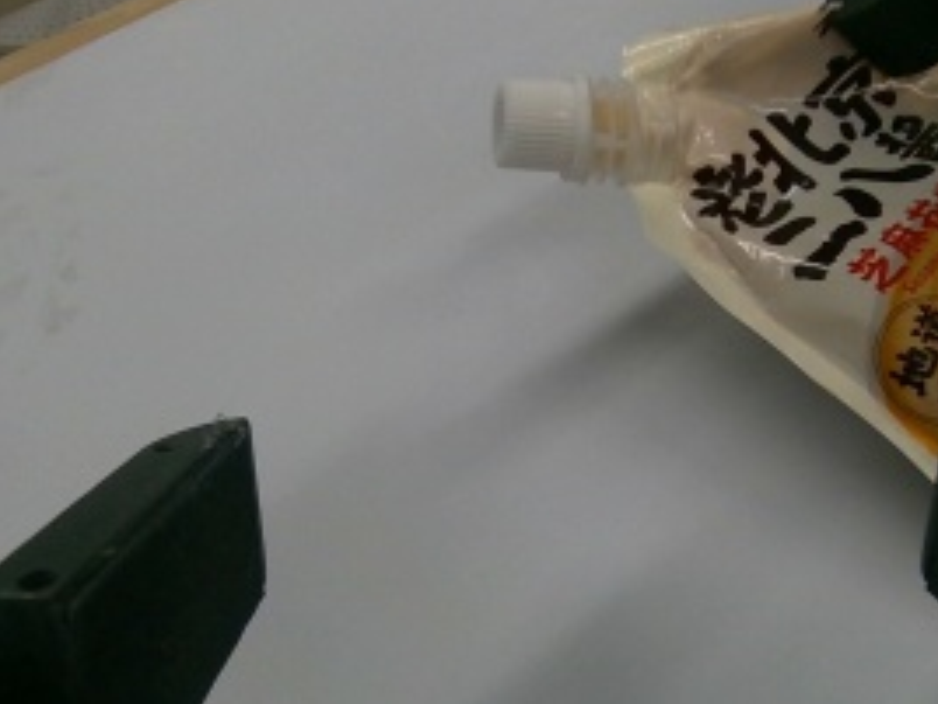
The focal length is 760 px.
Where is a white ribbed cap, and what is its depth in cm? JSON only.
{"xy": [544, 106], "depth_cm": 14.6}
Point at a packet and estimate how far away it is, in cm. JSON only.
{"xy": [859, 201], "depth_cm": 15.4}
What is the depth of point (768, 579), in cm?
15.0
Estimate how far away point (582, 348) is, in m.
0.193
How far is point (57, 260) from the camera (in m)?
0.255
